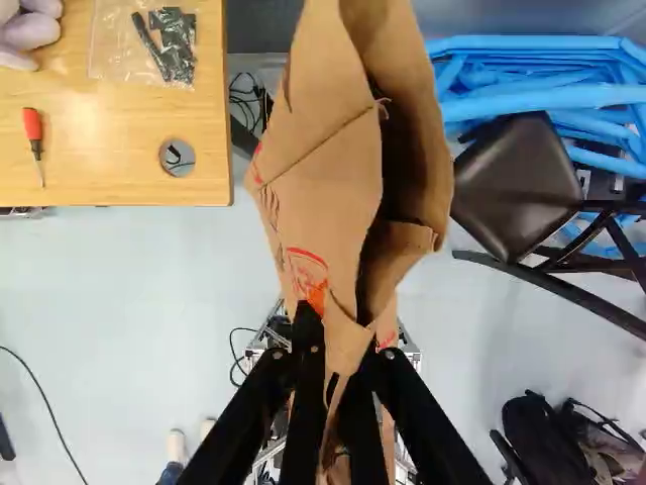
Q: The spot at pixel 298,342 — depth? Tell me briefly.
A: 13.4 centimeters or so.
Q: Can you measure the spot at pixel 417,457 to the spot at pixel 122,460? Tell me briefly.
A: The distance is about 235.0 centimeters.
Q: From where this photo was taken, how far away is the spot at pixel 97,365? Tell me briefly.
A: Close to 137.7 centimeters.
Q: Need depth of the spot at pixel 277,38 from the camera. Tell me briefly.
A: I'd say 91.7 centimeters.
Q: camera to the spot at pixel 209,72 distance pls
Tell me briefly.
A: Around 48.7 centimeters.
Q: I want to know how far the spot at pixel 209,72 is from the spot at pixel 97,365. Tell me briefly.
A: Just about 177.1 centimeters.
